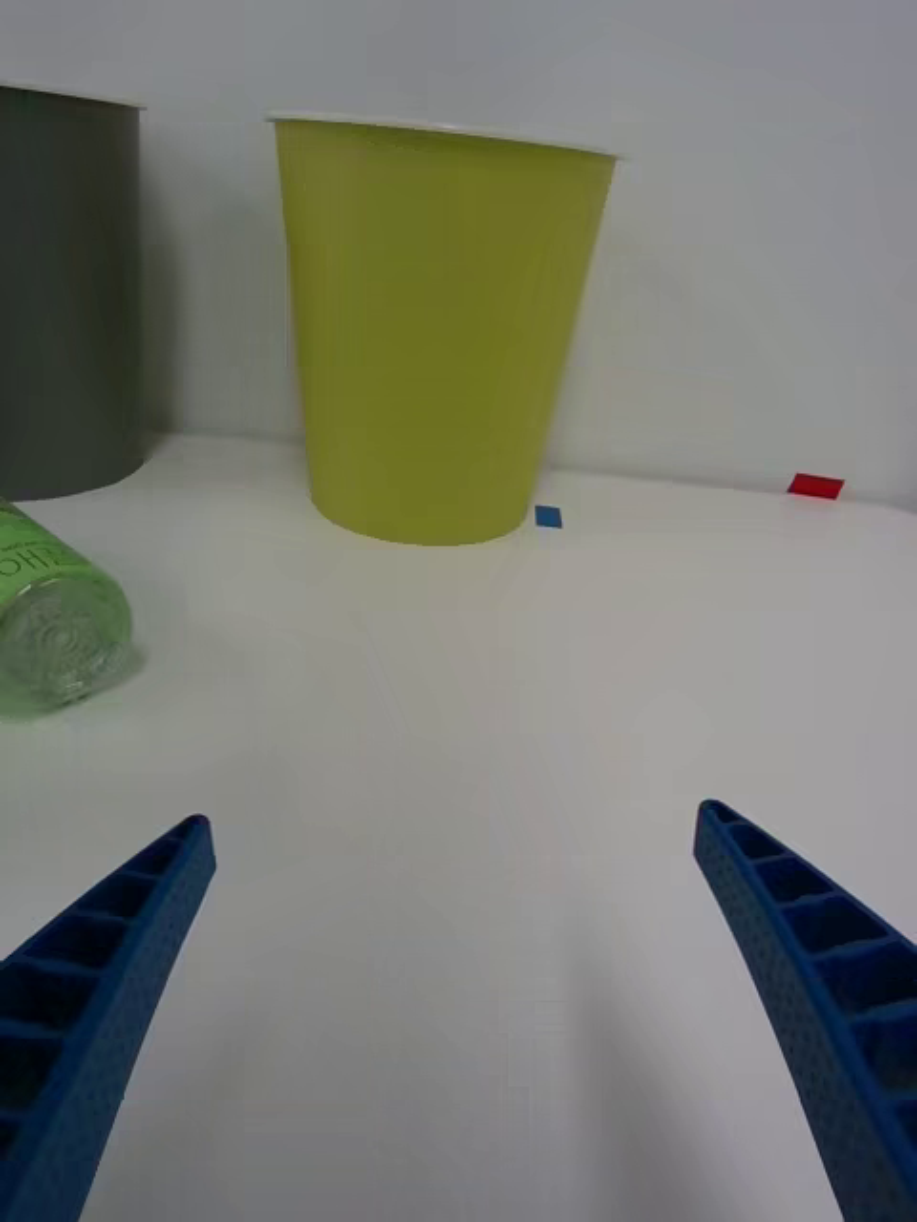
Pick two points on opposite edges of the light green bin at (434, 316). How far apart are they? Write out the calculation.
Actual span ≈ 22.8 cm
Edges: (386, 539), (445, 131)
Span in pixels = sqrt((445 - 386)^2 + (539 - 131)^2) = 412 px
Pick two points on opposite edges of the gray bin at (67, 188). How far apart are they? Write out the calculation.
Actual span ≈ 22.7 cm
Edges: (71, 98), (71, 491)
Span in pixels = 491 - 98 = 393 px
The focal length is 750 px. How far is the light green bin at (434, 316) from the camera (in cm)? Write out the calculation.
Distance = focal length * actual span / span in pixels = 750 * 22.8 / 412 = 41.5 cm
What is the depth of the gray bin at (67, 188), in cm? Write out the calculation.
Distance = focal length * actual span / span in pixels = 750 * 22.7 / 393 = 43.3 cm
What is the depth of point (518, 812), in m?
0.289
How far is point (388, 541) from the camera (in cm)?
48.7
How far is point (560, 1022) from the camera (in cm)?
21.8
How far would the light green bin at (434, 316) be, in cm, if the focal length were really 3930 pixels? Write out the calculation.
Distance = focal length * actual span / span in pixels = 3930 * 22.8 / 412 = 217.5 cm
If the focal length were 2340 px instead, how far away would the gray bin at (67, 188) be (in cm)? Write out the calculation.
Distance = focal length * actual span / span in pixels = 2340 * 22.7 / 393 = 135.2 cm
